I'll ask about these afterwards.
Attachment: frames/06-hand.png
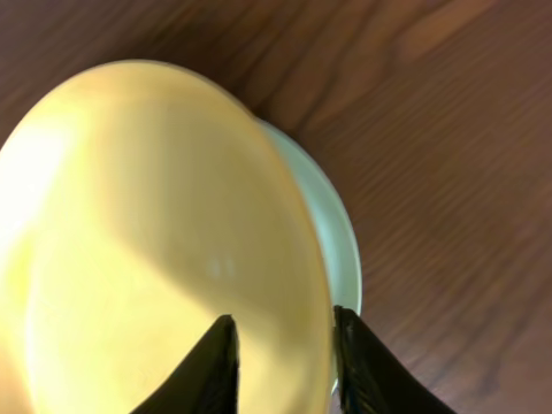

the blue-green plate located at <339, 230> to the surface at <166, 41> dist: 150 millimetres
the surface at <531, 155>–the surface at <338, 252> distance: 128 millimetres
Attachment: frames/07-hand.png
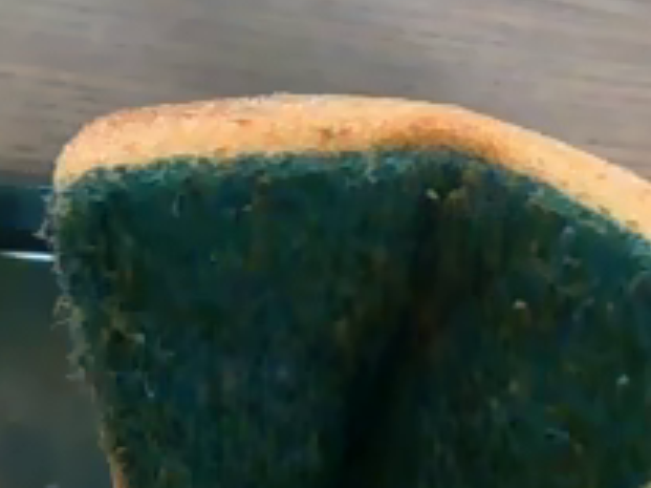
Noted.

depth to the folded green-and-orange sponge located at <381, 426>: 73 millimetres
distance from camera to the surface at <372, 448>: 74 millimetres
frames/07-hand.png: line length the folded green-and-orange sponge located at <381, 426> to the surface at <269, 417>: 8 millimetres
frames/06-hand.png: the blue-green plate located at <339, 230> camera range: 202 millimetres
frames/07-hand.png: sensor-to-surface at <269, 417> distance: 72 millimetres
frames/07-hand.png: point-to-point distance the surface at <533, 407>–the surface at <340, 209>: 19 millimetres
